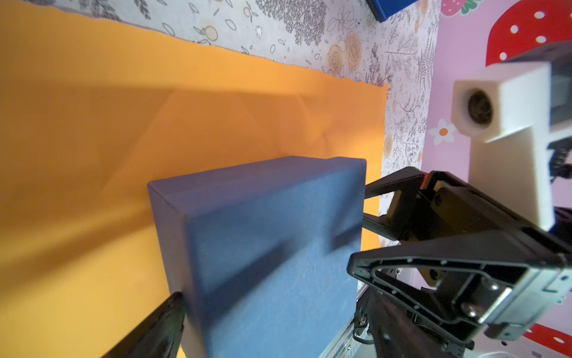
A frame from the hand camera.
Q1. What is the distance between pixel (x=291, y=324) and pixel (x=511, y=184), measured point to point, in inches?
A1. 6.1

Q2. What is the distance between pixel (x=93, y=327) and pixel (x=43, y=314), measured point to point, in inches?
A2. 1.0

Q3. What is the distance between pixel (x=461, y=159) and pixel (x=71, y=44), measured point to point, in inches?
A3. 28.4

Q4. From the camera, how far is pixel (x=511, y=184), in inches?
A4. 4.7

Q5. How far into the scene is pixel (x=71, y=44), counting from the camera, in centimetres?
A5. 9.2

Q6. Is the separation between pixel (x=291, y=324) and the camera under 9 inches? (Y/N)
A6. Y

